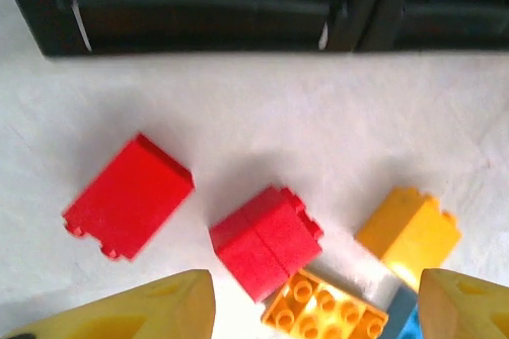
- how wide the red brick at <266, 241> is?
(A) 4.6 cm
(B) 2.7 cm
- A
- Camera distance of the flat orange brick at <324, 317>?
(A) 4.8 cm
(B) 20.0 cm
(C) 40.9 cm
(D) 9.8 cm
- B
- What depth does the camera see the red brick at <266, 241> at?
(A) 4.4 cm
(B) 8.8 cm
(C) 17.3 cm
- C
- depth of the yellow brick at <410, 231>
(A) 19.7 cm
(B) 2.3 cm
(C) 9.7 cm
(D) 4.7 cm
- A
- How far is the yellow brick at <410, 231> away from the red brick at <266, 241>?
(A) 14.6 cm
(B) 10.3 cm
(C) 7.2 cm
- C
